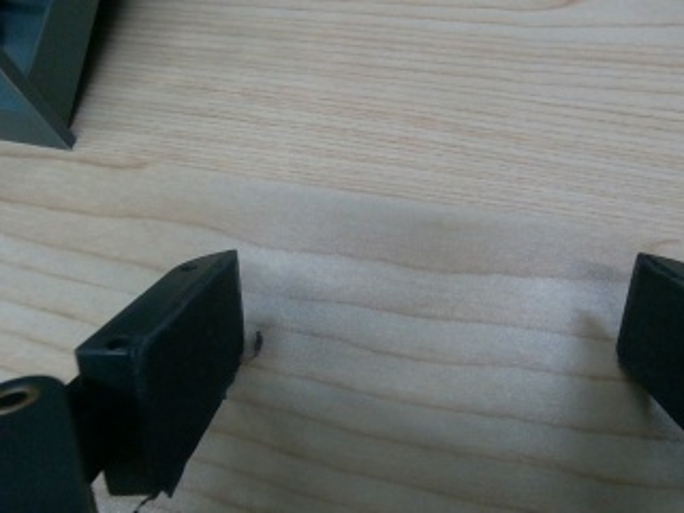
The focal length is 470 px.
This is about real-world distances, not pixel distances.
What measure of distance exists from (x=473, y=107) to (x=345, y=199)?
0.156 ft

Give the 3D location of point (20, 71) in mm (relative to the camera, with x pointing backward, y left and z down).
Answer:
(-119, 77, -45)

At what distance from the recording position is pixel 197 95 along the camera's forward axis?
141 mm

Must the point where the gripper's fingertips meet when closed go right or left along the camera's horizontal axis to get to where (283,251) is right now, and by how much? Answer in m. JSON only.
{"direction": "left", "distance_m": 0.033}

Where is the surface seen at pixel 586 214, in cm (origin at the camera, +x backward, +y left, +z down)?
(-11.2, -6.2, -1.1)

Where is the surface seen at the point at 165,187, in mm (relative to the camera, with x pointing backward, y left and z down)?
(-126, 46, -18)

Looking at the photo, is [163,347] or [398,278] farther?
[398,278]

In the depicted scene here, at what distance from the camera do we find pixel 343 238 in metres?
0.115

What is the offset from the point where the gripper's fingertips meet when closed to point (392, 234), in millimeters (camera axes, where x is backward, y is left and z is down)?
(-3, 7, -12)

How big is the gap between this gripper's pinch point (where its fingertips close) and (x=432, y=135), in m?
0.043

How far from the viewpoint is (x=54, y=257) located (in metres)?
0.119

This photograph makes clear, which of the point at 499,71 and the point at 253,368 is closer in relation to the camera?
the point at 253,368

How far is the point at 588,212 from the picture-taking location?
11.2cm

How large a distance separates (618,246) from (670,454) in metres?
0.047

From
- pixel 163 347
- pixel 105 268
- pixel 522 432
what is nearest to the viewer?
pixel 163 347

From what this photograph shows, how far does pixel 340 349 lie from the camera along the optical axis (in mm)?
103

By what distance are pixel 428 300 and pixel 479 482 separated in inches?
1.52

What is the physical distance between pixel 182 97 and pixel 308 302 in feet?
0.253

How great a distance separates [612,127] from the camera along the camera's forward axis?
0.123 metres

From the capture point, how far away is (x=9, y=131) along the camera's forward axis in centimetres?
13.3

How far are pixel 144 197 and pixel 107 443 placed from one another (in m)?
0.076

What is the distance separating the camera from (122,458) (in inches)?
2.54

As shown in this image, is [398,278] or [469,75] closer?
[398,278]

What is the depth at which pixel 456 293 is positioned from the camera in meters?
0.106

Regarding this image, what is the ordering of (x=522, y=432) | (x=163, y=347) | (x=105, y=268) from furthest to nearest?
(x=105, y=268) → (x=522, y=432) → (x=163, y=347)

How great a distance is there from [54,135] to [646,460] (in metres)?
0.161

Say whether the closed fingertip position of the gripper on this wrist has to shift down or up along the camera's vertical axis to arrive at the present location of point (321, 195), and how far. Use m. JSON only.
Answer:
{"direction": "up", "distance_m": 0.022}
